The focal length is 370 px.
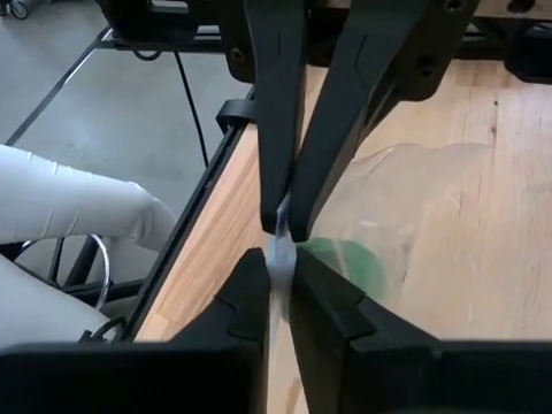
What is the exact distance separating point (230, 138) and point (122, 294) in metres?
0.70

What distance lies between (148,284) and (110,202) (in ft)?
1.49

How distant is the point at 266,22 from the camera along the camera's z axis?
96mm

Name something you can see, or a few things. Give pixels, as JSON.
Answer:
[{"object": "green bandage", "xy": [357, 267]}]

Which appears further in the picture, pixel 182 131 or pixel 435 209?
pixel 182 131

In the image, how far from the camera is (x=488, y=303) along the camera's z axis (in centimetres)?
25.8

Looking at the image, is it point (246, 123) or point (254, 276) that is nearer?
point (254, 276)

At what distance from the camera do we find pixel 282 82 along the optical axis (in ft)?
0.30

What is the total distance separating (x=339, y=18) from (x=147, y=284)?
0.27 meters

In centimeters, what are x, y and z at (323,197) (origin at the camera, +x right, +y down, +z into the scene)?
(1.1, -0.2, 9.1)

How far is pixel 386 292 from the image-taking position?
0.27 m

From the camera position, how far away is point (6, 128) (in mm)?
1802

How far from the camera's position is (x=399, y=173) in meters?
0.32

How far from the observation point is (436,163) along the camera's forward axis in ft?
1.05

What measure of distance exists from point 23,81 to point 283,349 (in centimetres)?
242.9

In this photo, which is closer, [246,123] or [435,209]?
[435,209]

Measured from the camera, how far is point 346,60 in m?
0.09

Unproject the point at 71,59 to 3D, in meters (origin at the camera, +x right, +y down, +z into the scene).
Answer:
(-1.162, -0.843, 1.998)
